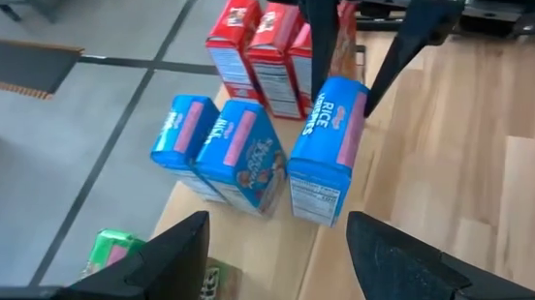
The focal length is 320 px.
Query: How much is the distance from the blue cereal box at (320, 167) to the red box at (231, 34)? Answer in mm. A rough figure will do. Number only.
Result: 206
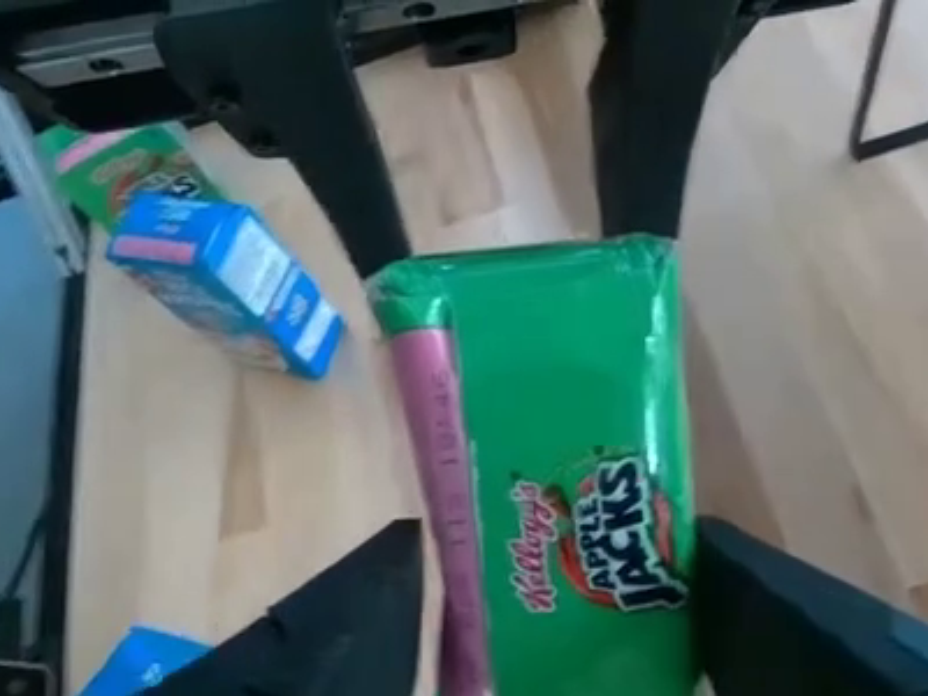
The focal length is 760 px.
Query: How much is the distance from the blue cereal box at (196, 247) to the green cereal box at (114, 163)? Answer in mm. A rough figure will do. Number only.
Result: 120
